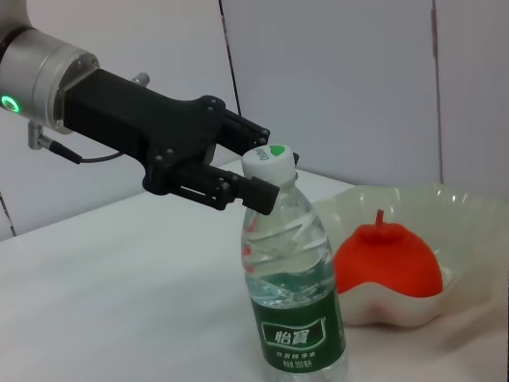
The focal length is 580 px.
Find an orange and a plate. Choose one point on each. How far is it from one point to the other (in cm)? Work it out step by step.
Orange: pixel (388, 265), depth: about 46.2 cm
Plate: pixel (442, 207), depth: about 56.5 cm
Gap across the image: about 9.7 cm
Depth gap = 56.5 - 46.2 = 10.3 cm
Straight-line distance = sqrt(gap across the image^2 + depth gap^2) = sqrt(9.7^2 + 10.3^2) = 14.1 cm
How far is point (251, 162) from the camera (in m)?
0.364
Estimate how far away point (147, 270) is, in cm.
66.4
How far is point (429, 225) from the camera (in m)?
0.571
